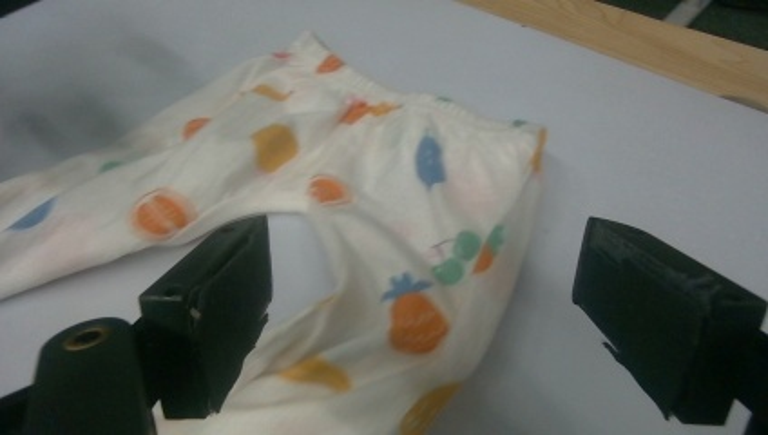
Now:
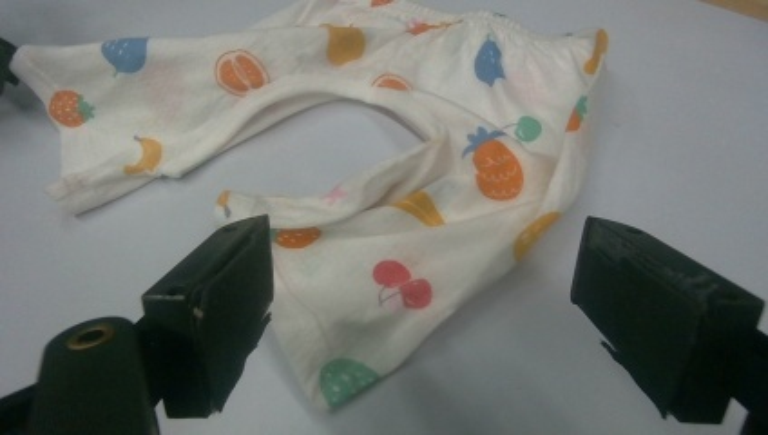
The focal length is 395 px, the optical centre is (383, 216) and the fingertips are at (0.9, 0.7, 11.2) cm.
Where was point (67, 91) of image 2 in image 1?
out of view
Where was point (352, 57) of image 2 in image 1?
[284, 158]
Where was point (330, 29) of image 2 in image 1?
[255, 138]
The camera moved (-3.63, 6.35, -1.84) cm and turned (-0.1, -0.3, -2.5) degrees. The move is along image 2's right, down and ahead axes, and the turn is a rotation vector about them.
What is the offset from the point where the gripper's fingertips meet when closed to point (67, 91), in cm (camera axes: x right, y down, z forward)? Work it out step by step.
In image 1: out of view, so can't triangulate
Estimated depth ≈ 23.5 cm
Right of the camera ≈ -19.0 cm
Down from the camera ≈ -7.5 cm
Offset = (right, down, depth) - fingertips = (-19.0, -7.5, 23.5) - (0.9, 0.7, 11.2) = (-19.9, -8.2, 12.3) cm
If I closed now, would that point be between the fingertips? no
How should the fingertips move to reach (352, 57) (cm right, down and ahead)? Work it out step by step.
In image 1: (284, 158)
Lens distortion: small
Without the rotation = (284, 158) rotated by (0.1, 0.3, 2.5) degrees = (289, 153)
Shift in y = 153 - 57 = 96 px
Pixels from centre = 153 - 216 = -63 px
Depth = (focal length × move down - pixels from centre × move ahead) / shift = (395 × 6.35 - (-63) × (-1.84)) / 96 = (2508.25 - 115.92) / 96 = 2392.33 / 96 = 24.9 cm
Right of the camera = (x - centre x) × depth / focal length = (352 - 383) × 24.9 / 395 = -2.0 cm
Down from the camera = (y - centre y) × depth / focal length = (57 - 216) × 24.9 / 395 = -10.0 cm
Offset = (right, down, depth) - fingertips = (-2.0, -10.0, 24.9) - (0.9, 0.7, 11.2) = (-2.9, -10.7, 13.7) cm
If I closed now, would that point be between the fingertips? no
